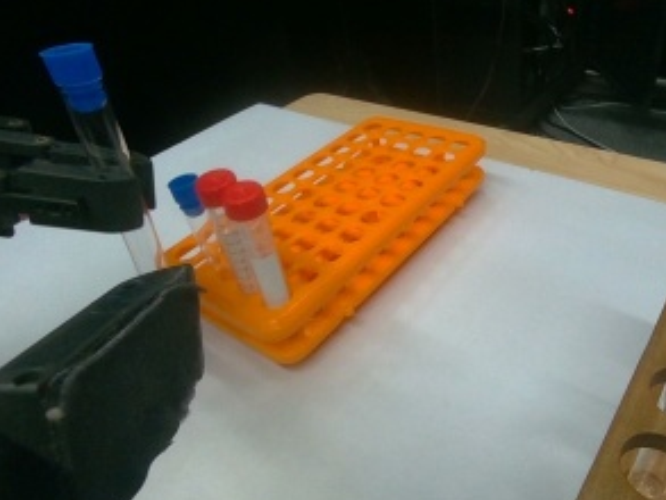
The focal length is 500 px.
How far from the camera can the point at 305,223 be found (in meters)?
0.342

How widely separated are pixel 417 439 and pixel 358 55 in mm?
1664

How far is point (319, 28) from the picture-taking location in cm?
162.9

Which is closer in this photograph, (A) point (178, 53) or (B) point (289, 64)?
(A) point (178, 53)

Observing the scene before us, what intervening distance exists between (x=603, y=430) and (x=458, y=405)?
73 millimetres

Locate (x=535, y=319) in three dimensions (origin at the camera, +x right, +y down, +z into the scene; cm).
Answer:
(12.6, 4.3, 29.5)

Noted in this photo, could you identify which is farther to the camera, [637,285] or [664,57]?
[664,57]

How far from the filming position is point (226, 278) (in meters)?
0.316

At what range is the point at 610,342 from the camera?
27.0 centimetres

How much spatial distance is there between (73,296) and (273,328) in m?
0.221

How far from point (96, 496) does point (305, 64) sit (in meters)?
1.681

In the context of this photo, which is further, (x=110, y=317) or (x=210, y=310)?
(x=210, y=310)

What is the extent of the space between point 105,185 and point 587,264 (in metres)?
0.289

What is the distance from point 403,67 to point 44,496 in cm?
177.2

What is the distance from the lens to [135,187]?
197mm

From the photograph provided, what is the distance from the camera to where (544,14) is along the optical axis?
1.721m

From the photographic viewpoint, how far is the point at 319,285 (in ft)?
0.951

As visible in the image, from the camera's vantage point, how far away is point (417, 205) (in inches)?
13.32

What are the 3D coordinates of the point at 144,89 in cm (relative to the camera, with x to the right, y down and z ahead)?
(-42.3, -36.4, 117.8)

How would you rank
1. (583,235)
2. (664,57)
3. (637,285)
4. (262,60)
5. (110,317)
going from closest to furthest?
(110,317) < (637,285) < (583,235) < (262,60) < (664,57)

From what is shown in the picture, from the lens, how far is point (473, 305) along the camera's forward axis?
0.315 m

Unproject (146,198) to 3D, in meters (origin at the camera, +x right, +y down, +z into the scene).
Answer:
(-0.075, -0.021, 0.210)

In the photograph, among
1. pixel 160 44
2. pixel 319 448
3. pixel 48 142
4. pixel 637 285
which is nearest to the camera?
pixel 48 142
